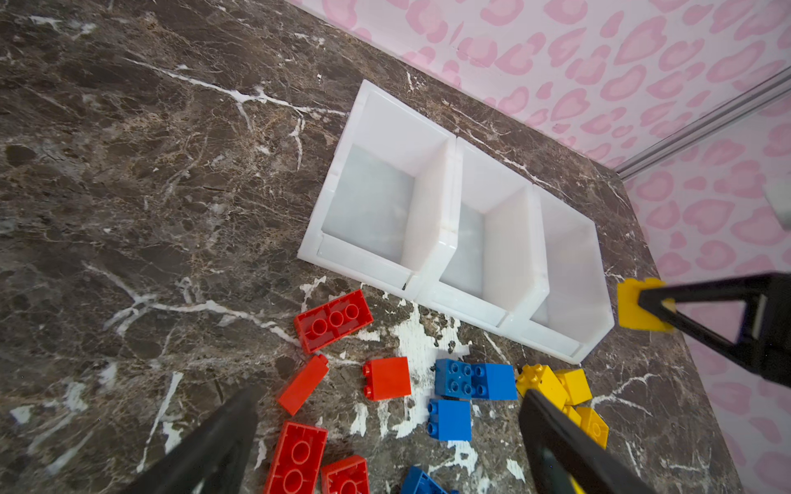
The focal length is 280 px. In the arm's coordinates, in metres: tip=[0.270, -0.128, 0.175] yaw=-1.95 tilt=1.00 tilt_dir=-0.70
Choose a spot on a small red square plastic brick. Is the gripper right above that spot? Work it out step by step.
Small red square plastic brick: pixel (331, 321)
Going straight down, the gripper lands at: (300, 400)
Gap right in the image ≈ 0.021 m
Gap up in the image ≈ 0.057 m
Image right, in the arm's axes = (cos(yaw), sin(yaw)) = (cos(-1.95), sin(-1.95)) = (-0.370, -0.929)
Image up, in the arm's axes = (-sin(yaw), cos(yaw)) = (0.929, -0.370)
Move = gap right × image right + gap up × image up = 0.021 × (-0.370, -0.929) + 0.057 × (0.929, -0.370) = (0.045, -0.041) m
Target = tip + move = (0.270, -0.128) + (0.045, -0.041) = (0.315, -0.169) m
Length of the move = √(0.045² + (-0.041)²) = 0.061 m
Lined up (within 0.02 m)? 0.061 ≥ 0.02, so no
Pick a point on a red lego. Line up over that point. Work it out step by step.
Red lego: pixel (385, 373)
Going straight down, the gripper lands at: (300, 400)
Gap right in the image ≈ 0.077 m
Gap up in the image ≈ 0.019 m
Image right, in the arm's axes = (cos(yaw), sin(yaw)) = (cos(-1.95), sin(-1.95)) = (-0.370, -0.929)
Image up, in the arm's axes = (-sin(yaw), cos(yaw)) = (0.929, -0.370)
Move = gap right × image right + gap up × image up = 0.077 × (-0.370, -0.929) + 0.019 × (0.929, -0.370) = (-0.011, -0.079) m
Target = tip + move = (0.270, -0.128) + (-0.011, -0.079) = (0.259, -0.207) m
Length of the move = √((-0.011)² + (-0.079)²) = 0.080 m
Lined up to begin with (within 0.02 m)? 0.080 ≥ 0.02, so no
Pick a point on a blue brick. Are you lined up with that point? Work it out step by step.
Blue brick: pixel (449, 426)
Going straight down, the gripper lands at: (300, 400)
Gap right in the image ≈ 0.144 m
Gap up in the image ≈ -0.023 m
Image right, in the arm's axes = (cos(yaw), sin(yaw)) = (cos(-1.95), sin(-1.95)) = (-0.370, -0.929)
Image up, in the arm's axes = (-sin(yaw), cos(yaw)) = (0.929, -0.370)
Move = gap right × image right + gap up × image up = 0.144 × (-0.370, -0.929) + (-0.023) × (0.929, -0.370) = (-0.075, -0.125) m
Target = tip + move = (0.270, -0.128) + (-0.075, -0.125) = (0.195, -0.253) m
Length of the move = √((-0.075)² + (-0.125)²) = 0.146 m
Lined up (within 0.02 m)? 0.146 ≥ 0.02, so no
